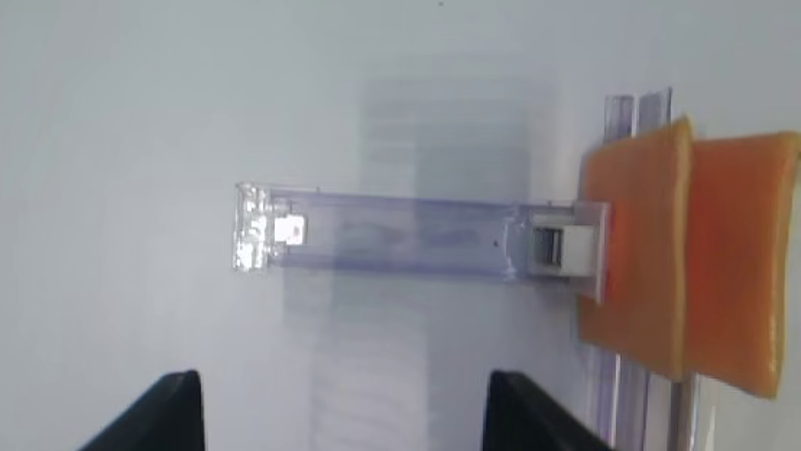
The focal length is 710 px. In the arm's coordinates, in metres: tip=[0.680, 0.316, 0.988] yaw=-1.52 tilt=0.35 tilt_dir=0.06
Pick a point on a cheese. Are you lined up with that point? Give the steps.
Cheese: pixel (665, 252)
Going straight down, the gripper lands at: (339, 287)
Error right in the image: about 0.106 m
Error up in the image: about 0.020 m
Image right, in the arm's axes = (cos(yaw), sin(yaw)) = (cos(-1.52), sin(-1.52)) = (0.051, -0.999)
Image up, in the arm's axes = (-sin(yaw), cos(yaw)) = (0.999, 0.051)
Move = error right * image right + error up * image up = 0.106 * (0.051, -0.999) + 0.020 * (0.999, 0.051) = (0.025, -0.105) m
Target = tip + move = (0.680, 0.316) + (0.025, -0.105) = (0.705, 0.211) m
Length of the move = sqrt(0.025^2 + (-0.105)^2) = 0.108 m
Lined up (within 0.02 m)? 0.108 >= 0.02, so no
